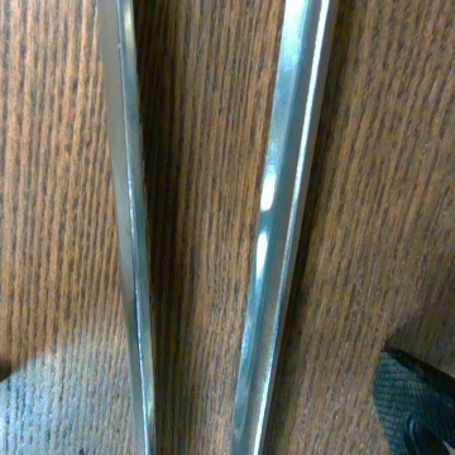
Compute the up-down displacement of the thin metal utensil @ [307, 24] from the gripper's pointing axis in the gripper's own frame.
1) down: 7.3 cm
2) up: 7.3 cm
2
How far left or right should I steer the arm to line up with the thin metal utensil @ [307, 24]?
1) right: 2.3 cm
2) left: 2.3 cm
1
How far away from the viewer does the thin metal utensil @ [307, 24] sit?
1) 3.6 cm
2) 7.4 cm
2
